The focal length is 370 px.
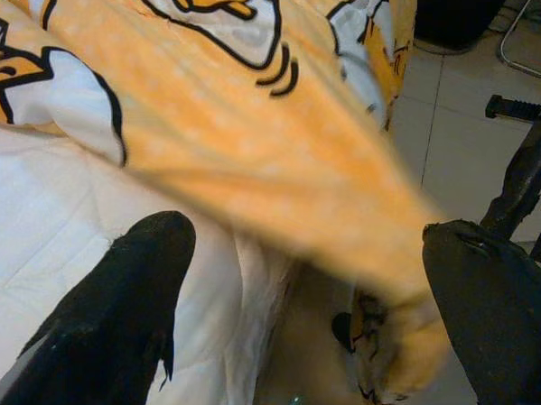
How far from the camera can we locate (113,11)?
320 millimetres

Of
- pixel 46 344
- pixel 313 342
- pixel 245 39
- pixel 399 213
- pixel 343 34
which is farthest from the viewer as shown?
pixel 313 342

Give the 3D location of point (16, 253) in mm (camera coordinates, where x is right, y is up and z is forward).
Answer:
(-169, -34, 246)

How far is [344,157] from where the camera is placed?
25.9cm

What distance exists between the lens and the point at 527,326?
64 mm

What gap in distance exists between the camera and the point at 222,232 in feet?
0.913

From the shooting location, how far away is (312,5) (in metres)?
0.358

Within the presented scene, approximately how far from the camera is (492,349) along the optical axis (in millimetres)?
72

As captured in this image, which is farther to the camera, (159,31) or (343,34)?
(343,34)

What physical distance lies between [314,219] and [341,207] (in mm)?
20

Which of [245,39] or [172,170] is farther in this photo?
[245,39]

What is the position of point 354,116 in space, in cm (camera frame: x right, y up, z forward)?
(6.2, 6.3, 27.0)

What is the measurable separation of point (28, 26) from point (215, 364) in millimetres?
274

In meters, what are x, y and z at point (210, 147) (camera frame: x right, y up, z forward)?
(-0.041, 0.038, 0.257)

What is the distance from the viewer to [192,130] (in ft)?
0.861

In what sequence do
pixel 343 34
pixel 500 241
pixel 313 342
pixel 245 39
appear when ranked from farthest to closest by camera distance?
pixel 313 342
pixel 343 34
pixel 245 39
pixel 500 241

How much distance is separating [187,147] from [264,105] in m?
0.070

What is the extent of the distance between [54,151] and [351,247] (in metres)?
0.232

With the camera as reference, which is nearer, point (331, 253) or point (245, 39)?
point (331, 253)

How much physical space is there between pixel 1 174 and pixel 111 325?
10.78 inches

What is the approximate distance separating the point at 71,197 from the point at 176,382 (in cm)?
14.9

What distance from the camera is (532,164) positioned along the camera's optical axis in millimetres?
260

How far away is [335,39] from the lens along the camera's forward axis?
366 millimetres
